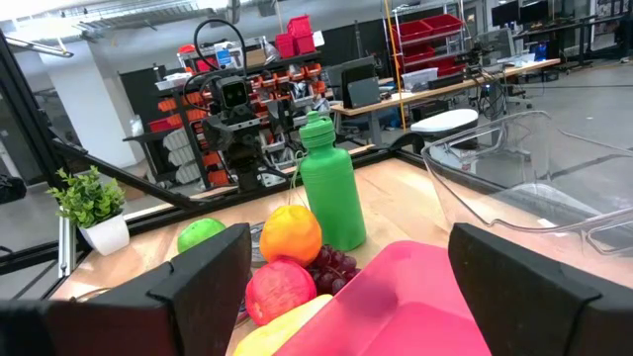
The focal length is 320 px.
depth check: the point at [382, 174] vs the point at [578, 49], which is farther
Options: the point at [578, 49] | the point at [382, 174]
the point at [578, 49]
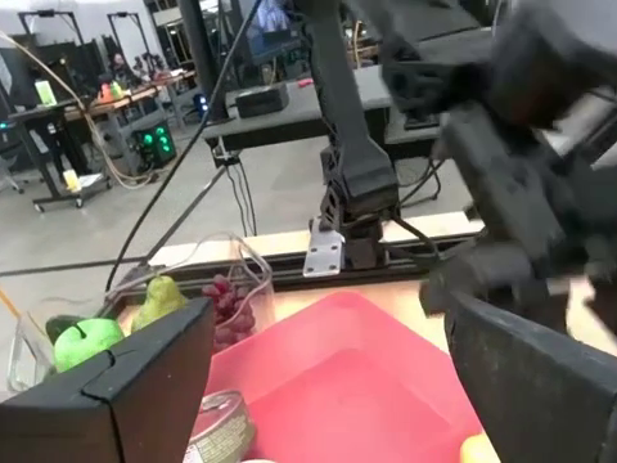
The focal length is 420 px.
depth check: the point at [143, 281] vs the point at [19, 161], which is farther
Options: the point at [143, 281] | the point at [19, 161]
the point at [19, 161]
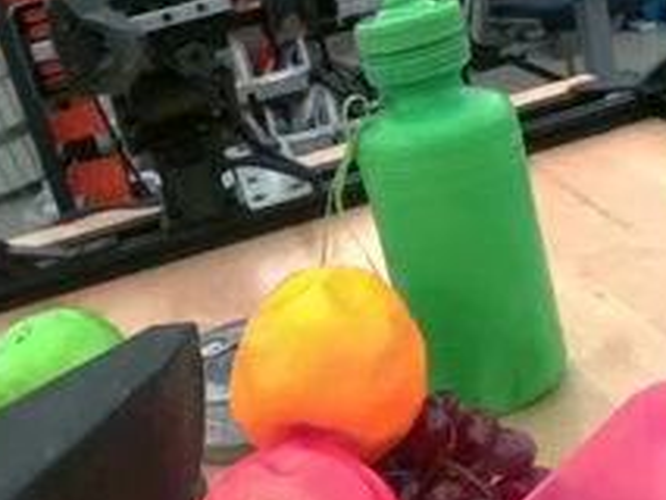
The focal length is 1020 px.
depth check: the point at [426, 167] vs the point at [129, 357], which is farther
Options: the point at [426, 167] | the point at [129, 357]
the point at [426, 167]
